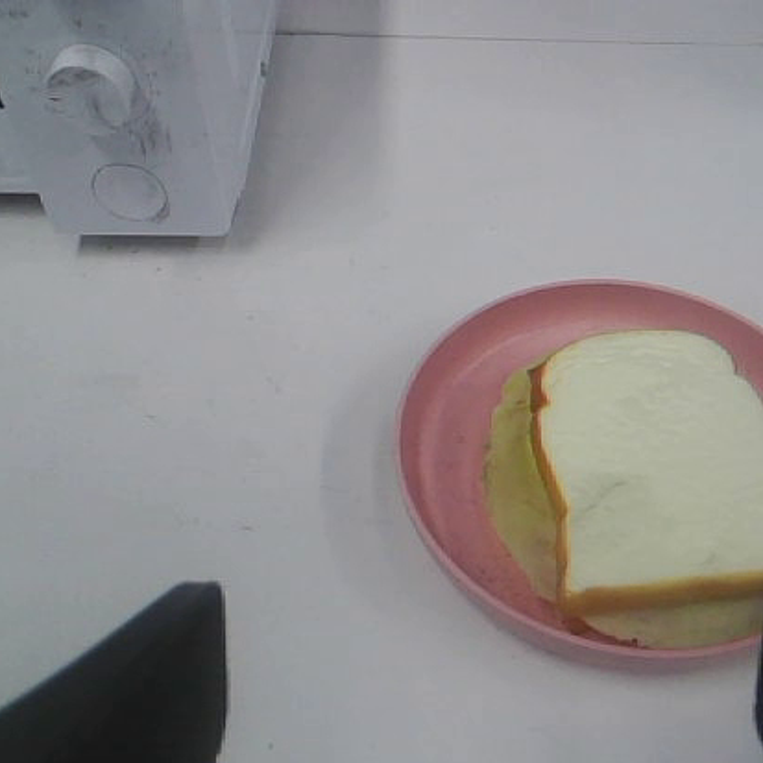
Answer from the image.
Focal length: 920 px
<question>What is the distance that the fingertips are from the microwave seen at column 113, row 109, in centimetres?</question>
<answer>39.0 centimetres</answer>
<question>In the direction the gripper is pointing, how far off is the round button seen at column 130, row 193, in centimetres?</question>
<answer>39.1 centimetres</answer>
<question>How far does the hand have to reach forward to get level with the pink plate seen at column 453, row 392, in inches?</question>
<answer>12.7 inches</answer>
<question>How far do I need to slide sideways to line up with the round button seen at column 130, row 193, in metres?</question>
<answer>0.182 metres to the left</answer>
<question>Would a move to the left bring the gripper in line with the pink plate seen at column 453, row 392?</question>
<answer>Yep</answer>
